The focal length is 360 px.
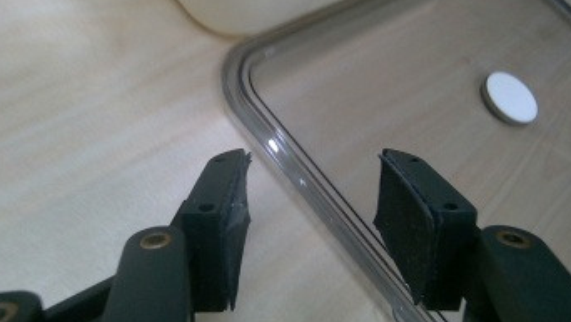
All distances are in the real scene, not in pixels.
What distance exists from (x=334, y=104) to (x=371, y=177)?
0.132 feet

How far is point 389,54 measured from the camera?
20.8 cm

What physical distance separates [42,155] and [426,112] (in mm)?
179

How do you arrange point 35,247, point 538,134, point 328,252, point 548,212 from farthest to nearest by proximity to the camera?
point 538,134, point 548,212, point 328,252, point 35,247

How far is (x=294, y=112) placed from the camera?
16.8cm

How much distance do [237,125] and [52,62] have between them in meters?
0.08

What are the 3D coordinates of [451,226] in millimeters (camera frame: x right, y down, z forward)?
(32, 13, 71)

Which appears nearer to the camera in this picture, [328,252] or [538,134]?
[328,252]

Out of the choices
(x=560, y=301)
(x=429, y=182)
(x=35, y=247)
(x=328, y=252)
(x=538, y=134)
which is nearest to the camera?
(x=560, y=301)

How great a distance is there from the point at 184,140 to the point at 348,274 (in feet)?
0.28

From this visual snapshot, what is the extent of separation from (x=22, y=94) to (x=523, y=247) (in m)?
0.16

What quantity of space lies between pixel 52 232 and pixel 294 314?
8.7cm

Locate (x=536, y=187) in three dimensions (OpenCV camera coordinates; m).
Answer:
(0.138, 0.015, 0.201)

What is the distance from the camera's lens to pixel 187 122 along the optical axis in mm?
149

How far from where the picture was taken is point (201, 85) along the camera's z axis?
0.518 ft

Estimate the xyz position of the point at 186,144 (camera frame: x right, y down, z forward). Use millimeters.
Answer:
(-40, -7, 145)

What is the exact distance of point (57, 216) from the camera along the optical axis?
0.392ft

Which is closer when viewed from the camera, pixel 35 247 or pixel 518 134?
pixel 35 247

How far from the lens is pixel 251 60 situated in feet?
0.57

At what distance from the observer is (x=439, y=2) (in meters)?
0.25

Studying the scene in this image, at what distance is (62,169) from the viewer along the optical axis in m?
0.13

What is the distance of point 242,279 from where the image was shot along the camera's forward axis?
0.13m

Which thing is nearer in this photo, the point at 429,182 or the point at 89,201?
the point at 429,182
